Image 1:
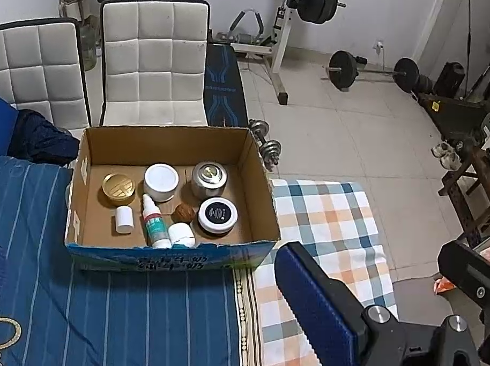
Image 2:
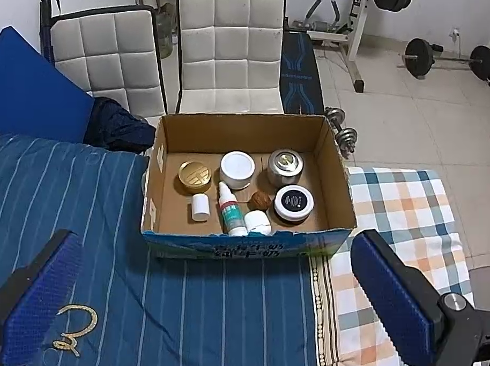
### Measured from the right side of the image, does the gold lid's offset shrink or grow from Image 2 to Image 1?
grow

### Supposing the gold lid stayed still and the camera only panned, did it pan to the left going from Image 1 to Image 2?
yes

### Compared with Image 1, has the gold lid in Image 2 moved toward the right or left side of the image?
right

